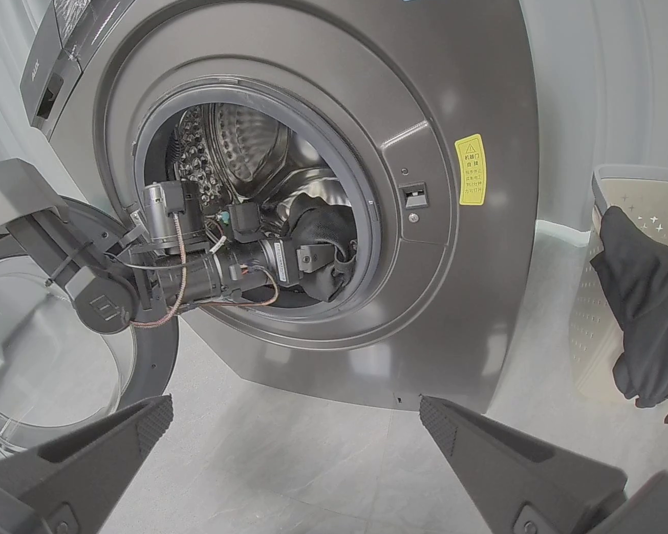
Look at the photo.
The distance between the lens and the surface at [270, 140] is 508 mm.
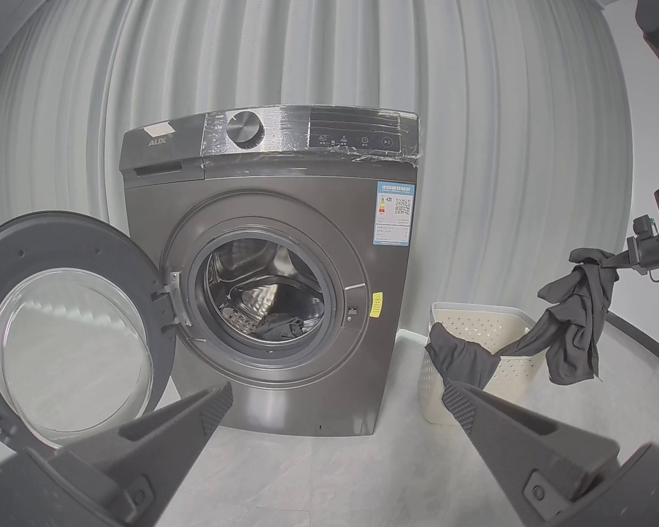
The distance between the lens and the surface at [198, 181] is 371 mm.
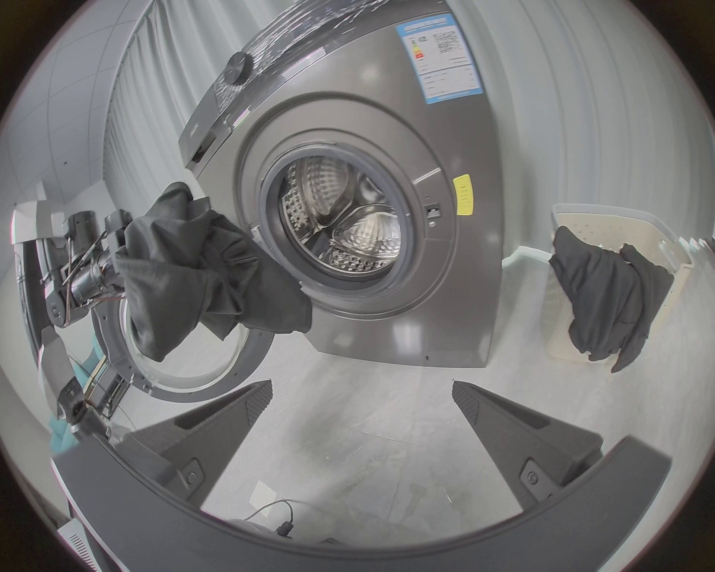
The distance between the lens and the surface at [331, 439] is 471 mm.
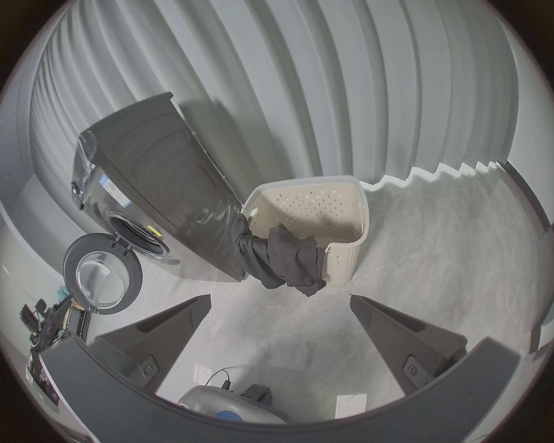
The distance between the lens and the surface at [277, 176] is 854 mm.
